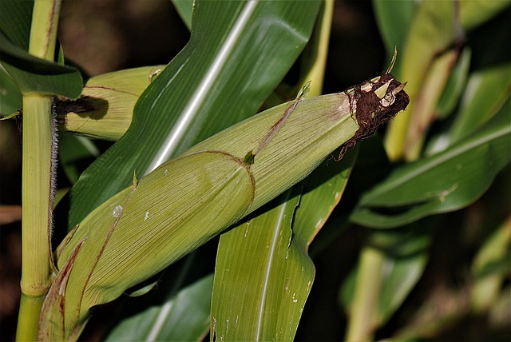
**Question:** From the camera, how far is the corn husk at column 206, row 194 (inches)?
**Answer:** It's 19.6 inches away.

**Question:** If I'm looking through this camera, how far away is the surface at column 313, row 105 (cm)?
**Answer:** It's 49.2 centimetres away.

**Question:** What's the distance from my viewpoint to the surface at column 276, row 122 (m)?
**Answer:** I'd estimate 0.495 metres.

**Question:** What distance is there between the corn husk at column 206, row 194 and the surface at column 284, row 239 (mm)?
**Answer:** My estimate is 85 millimetres.

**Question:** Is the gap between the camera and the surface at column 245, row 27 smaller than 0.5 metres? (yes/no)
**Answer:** No

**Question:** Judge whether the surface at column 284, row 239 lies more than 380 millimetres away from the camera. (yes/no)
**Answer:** Yes

